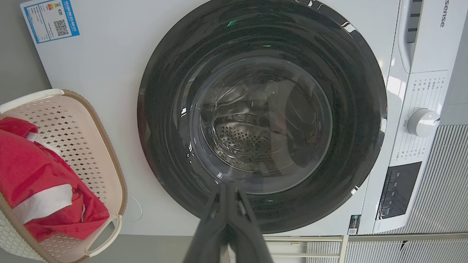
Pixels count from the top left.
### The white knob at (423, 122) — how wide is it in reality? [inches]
2.0

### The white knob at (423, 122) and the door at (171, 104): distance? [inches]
18.2

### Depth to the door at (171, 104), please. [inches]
16.0

